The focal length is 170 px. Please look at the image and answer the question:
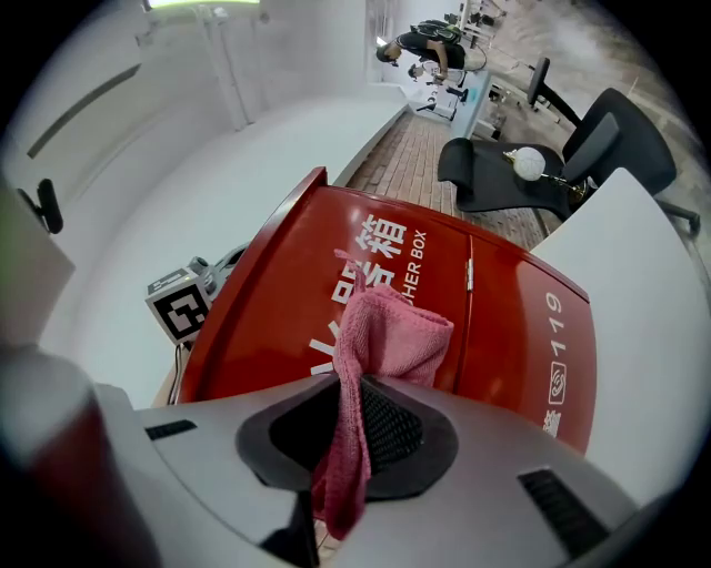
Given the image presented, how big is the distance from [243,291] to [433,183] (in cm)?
116.4

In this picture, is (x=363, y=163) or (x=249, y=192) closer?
(x=249, y=192)

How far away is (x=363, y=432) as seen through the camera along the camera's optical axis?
89 mm

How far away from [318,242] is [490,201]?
842 millimetres

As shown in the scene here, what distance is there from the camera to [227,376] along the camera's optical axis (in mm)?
109

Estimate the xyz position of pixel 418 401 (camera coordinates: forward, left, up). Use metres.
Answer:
(0.069, -0.032, -0.051)

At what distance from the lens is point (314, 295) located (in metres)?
0.135

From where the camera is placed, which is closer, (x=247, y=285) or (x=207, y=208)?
(x=247, y=285)

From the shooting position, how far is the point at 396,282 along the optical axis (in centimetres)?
14.1

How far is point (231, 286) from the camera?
0.425 feet

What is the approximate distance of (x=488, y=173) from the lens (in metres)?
0.573

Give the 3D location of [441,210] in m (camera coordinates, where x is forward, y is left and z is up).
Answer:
(0.767, -0.472, 0.437)

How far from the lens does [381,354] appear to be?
0.373ft

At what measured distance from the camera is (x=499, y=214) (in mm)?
796

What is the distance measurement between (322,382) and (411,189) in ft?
3.399

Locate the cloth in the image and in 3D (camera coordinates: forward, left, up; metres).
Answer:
(387, 332), at (0.114, -0.025, -0.027)

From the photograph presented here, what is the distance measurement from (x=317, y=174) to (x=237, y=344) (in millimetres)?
208

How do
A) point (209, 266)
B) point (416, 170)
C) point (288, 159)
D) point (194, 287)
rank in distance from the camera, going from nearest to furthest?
point (194, 287)
point (209, 266)
point (288, 159)
point (416, 170)
